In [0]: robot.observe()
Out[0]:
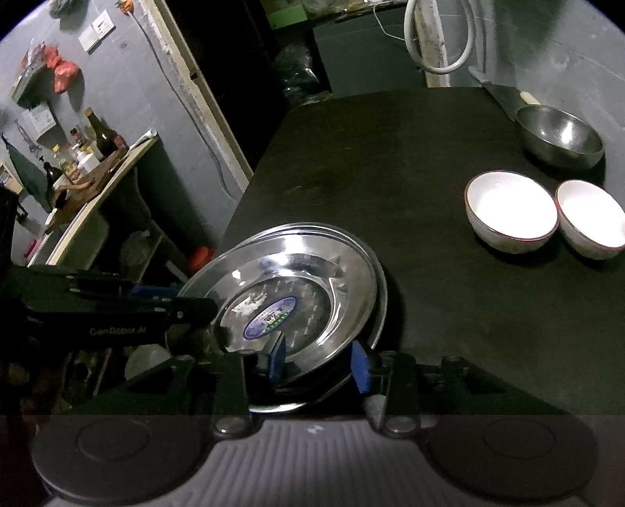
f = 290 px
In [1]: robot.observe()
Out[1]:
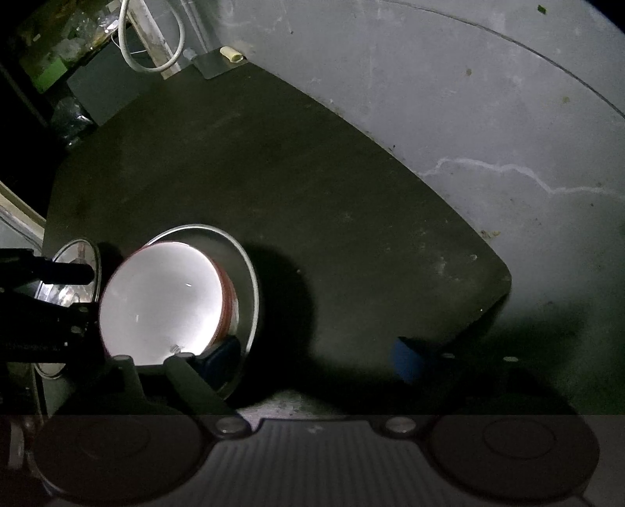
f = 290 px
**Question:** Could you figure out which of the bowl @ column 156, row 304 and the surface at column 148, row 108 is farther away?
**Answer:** the surface at column 148, row 108

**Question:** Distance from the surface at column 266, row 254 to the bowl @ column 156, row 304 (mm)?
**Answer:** approx. 99 millimeters

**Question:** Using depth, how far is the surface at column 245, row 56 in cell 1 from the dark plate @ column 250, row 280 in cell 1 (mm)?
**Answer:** approx. 466 millimeters

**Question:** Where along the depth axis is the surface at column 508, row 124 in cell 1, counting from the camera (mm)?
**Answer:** approx. 113 millimeters

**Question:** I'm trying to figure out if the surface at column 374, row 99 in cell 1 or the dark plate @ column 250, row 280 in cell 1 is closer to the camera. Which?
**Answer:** the dark plate @ column 250, row 280 in cell 1

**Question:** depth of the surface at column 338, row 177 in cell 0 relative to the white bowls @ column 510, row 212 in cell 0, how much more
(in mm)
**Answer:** approx. 145 millimeters

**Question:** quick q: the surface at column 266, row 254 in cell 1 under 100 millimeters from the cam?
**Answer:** no

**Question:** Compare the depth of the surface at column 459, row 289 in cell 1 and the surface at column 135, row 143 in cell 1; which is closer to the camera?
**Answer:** the surface at column 459, row 289 in cell 1

